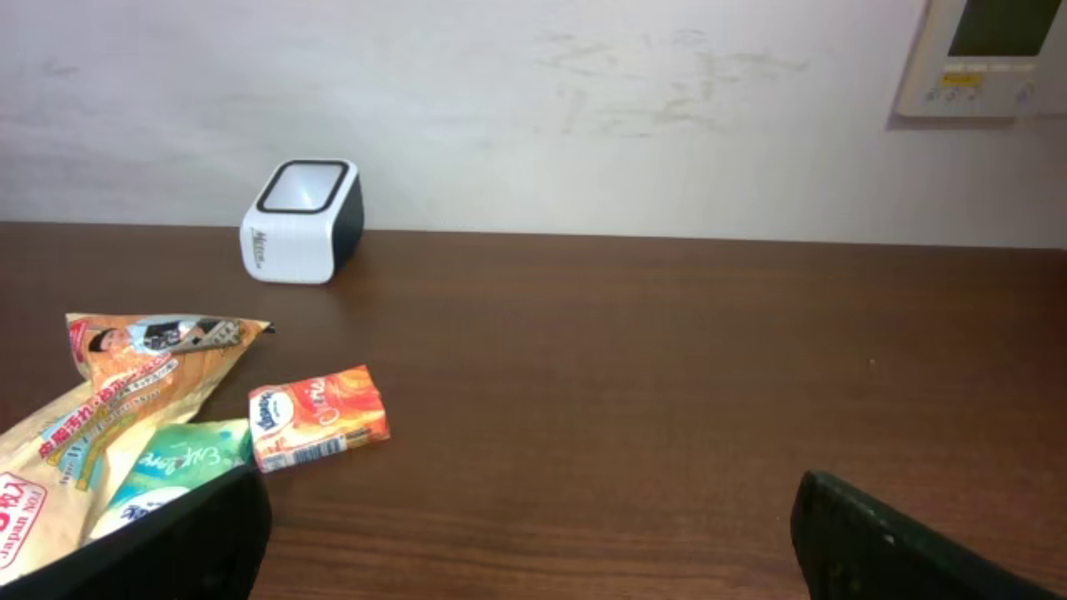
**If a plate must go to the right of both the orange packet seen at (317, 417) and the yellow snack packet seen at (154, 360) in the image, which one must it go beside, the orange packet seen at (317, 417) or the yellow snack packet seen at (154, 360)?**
the orange packet

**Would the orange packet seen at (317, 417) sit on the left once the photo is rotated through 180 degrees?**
no

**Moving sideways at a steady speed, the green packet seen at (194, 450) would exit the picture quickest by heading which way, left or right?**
left

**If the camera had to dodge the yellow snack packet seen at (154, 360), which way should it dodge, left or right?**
right

